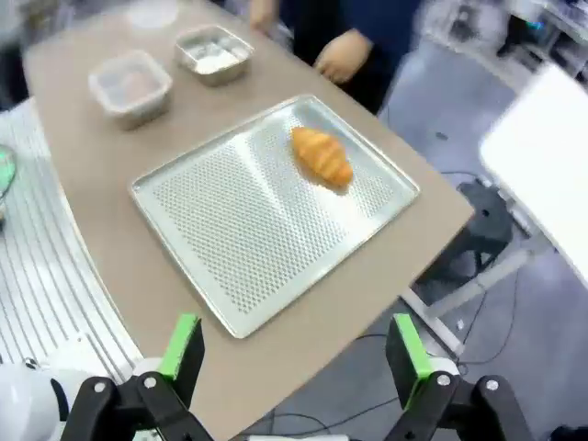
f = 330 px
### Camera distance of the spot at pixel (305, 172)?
22.3 in.

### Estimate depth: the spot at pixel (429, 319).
52.1 in.

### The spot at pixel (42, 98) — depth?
23.6 in.

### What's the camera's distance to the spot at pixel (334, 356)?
16.9 in.

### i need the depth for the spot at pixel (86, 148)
21.3 in.

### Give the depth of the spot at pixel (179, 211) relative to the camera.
19.7 in.

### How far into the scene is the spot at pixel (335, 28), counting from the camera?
30.8 in.

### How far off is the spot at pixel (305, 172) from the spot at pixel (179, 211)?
8.7 in.

